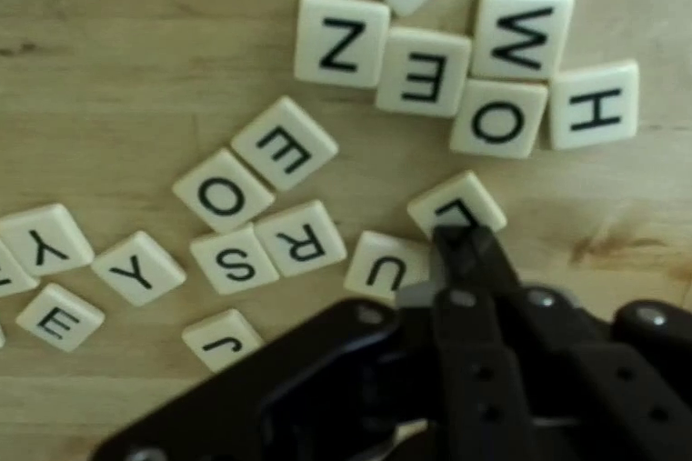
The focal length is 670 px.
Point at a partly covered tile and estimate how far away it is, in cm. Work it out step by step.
Position in the image: (457, 201)
Opposite edges: (424, 232), (491, 195)
Size in the image = √((491 − 424)² + (232 − 195)²) = 77 px
Real size ≈ 1.9 cm
Distance = focal length × real size ÷ size in the image = 670 × 1.9 ÷ 77 = 16.5 cm
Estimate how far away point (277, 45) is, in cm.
14.6
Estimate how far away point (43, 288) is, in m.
0.186
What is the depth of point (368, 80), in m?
0.145
